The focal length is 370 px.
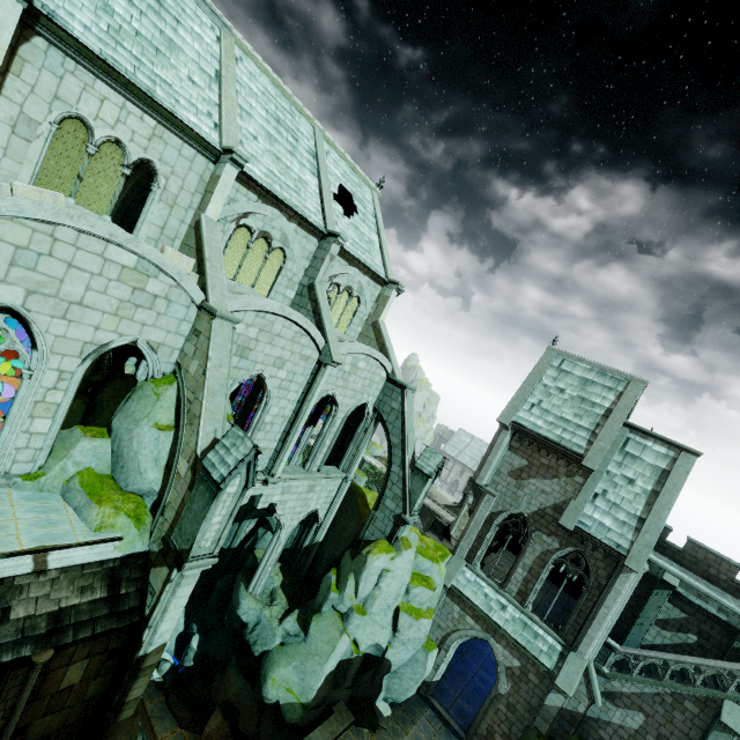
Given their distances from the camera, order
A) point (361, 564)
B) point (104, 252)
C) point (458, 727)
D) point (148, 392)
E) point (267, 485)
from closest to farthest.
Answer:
point (104, 252) < point (148, 392) < point (267, 485) < point (361, 564) < point (458, 727)

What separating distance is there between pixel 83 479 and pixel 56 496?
0.78 metres

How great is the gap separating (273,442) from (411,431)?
7484mm

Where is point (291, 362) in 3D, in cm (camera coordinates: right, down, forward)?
(-331, -32, 1570)

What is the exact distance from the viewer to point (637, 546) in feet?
57.7

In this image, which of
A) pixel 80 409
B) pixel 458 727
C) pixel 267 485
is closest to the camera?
pixel 267 485

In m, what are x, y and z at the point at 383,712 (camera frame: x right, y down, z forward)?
(0.68, 17.53, 18.92)

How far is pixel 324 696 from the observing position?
677 inches

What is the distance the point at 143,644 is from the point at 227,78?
19.8 m

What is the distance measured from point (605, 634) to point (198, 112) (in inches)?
1114

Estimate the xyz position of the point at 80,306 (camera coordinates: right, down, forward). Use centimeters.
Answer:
(-754, -164, 963)

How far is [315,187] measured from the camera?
18.9 metres

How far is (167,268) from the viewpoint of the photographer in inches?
419

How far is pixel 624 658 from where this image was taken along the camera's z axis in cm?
1761

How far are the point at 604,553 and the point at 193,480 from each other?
63.8 ft

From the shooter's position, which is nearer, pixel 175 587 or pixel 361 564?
pixel 175 587

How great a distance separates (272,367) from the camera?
15.0m

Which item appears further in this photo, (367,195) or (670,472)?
(367,195)

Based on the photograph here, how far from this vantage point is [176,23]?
1364 cm

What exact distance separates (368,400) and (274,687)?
14.1m

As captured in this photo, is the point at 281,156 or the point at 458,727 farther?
the point at 458,727

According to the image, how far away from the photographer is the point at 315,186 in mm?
18953

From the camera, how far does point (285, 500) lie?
18625 millimetres
